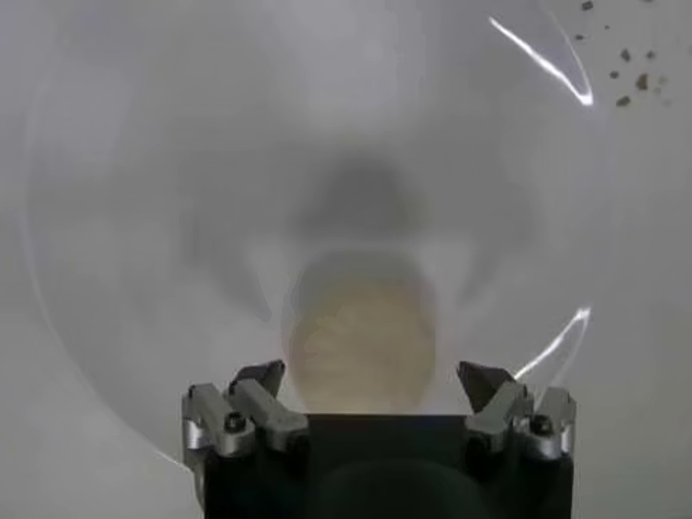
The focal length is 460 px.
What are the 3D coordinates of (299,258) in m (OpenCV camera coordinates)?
(-0.026, 0.000, 0.263)

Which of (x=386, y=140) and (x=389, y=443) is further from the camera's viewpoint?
(x=386, y=140)

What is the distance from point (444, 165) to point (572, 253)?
0.318 feet

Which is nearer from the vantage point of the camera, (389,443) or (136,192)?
(389,443)

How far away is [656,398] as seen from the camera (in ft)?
0.96

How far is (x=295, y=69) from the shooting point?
10.23 inches

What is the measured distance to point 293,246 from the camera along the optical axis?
10.35 inches

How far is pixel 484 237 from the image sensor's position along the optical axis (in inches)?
10.88

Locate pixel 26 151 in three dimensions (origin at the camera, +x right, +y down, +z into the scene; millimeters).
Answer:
(-171, -58, 247)

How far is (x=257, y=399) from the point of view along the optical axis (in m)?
0.17

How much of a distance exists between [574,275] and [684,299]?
0.266ft

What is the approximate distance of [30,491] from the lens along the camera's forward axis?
25.0 centimetres

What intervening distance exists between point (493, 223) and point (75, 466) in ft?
0.90

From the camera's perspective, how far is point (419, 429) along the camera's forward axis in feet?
0.52

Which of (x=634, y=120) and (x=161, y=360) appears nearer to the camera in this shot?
(x=161, y=360)

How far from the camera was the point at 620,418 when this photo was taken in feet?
0.95

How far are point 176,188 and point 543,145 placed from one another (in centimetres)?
21.5

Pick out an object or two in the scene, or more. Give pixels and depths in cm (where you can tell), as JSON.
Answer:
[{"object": "plate", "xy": [147, 212], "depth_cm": 25.2}, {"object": "bun", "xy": [360, 343]}]
